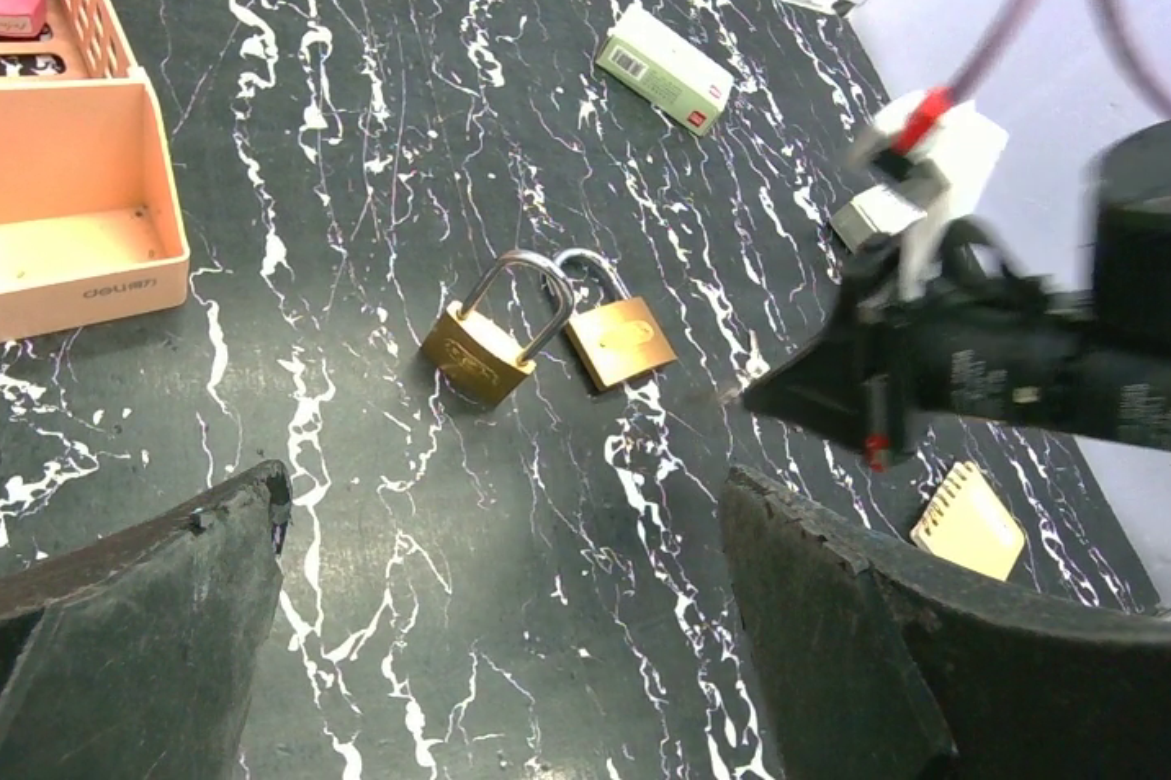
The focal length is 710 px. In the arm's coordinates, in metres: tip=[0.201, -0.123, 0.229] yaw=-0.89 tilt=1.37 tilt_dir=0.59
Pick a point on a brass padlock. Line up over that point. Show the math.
Brass padlock: at (473, 347)
Where the gripper would land: (307, 629)
Gap right in the picture ≈ 0.062 m
Gap up in the picture ≈ 0.145 m
Picture right, in the arm's axes = (cos(yaw), sin(yaw)) = (cos(-0.89), sin(-0.89)) = (0.629, -0.777)
Picture up, in the arm's axes = (-sin(yaw), cos(yaw)) = (0.777, 0.629)
Move = gap right × picture right + gap up × picture up = 0.062 × (0.629, -0.777) + 0.145 × (0.777, 0.629) = (0.152, 0.043) m
Goal = tip + move = (0.201, -0.123) + (0.152, 0.043) = (0.353, -0.080) m
Length of the move = √(0.152² + 0.043²) = 0.158 m
Lined up before moving (within 0.02 m)? 0.158 ≥ 0.02, so no
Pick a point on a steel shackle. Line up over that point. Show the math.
Steel shackle: at (525, 257)
Where the gripper would land: (307, 629)
Gap right in the picture ≈ 0.104 m
Gap up in the picture ≈ 0.233 m
Picture right, in the arm's axes = (cos(yaw), sin(yaw)) = (cos(-0.89), sin(-0.89)) = (0.629, -0.777)
Picture up, in the arm's axes = (-sin(yaw), cos(yaw)) = (0.777, 0.629)
Move = gap right × picture right + gap up × picture up = 0.104 × (0.629, -0.777) + 0.233 × (0.777, 0.629) = (0.246, 0.066) m
Goal = tip + move = (0.201, -0.123) + (0.246, 0.066) = (0.447, -0.057) m
Length of the move = √(0.246² + 0.066²) = 0.255 m
Lined up before moving (within 0.02 m)? 0.255 ≥ 0.02, so no
